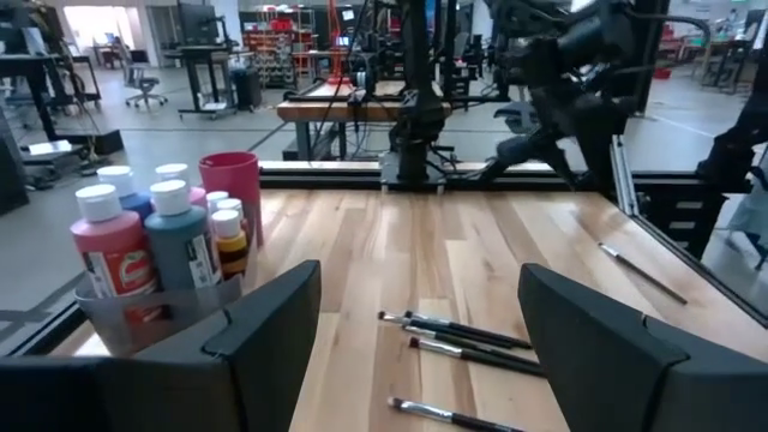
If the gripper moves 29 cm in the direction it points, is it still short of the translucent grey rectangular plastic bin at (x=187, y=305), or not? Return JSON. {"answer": false}
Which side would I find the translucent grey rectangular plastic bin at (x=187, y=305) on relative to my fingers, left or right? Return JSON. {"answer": "left"}
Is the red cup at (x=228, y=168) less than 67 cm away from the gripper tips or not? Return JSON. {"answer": true}
